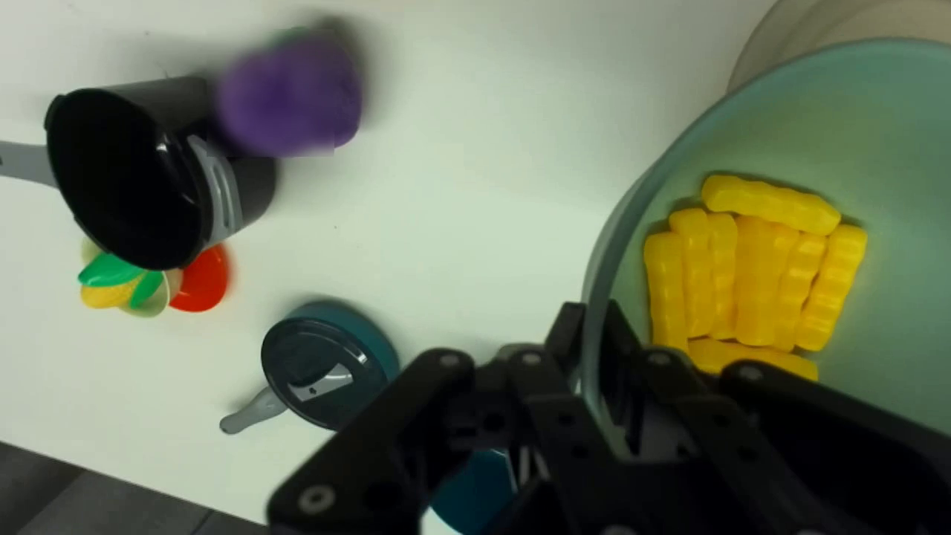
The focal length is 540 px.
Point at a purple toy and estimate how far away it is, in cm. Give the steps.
Position in the image: (288, 90)
Endpoints: (219, 115), (359, 82)
Apparent size = √((359 - 219)² + (115 - 82)²) = 144 px
True size ≈ 8.1 cm
Distance = focal length × true size / apparent size = 540 × 8.1 / 144 = 30.4 cm
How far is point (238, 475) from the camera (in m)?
0.601
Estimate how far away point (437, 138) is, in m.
0.351
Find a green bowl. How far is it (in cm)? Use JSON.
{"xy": [833, 127], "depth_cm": 16.8}
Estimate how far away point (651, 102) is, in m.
0.309
